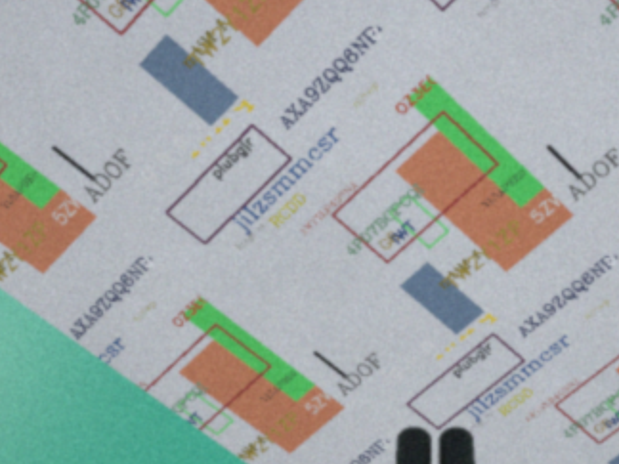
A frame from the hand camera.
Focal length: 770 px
(1) From the camera, how far is point (x=69, y=88)?
Solution: 7.9 in
(2) Tell me if point (x=329, y=262) is farther away than point (x=31, y=457). Yes or no?
Solution: no
(3) does the camera sit more than 5.2 in from point (x=354, y=319)
Yes or no?
Solution: yes
(4) Give the depth of point (x=161, y=98) relative to the camera.
Solution: 7.8 in
